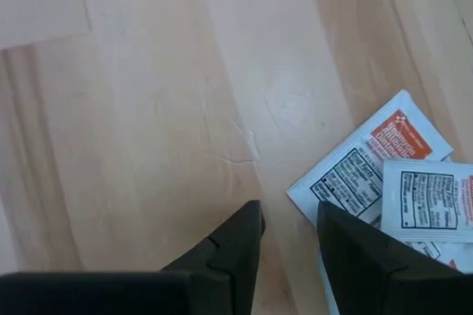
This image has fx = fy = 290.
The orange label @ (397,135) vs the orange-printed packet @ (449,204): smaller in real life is the orange label.
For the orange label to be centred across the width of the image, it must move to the left.
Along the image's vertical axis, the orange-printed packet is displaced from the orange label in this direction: down.
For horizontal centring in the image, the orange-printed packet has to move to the left.
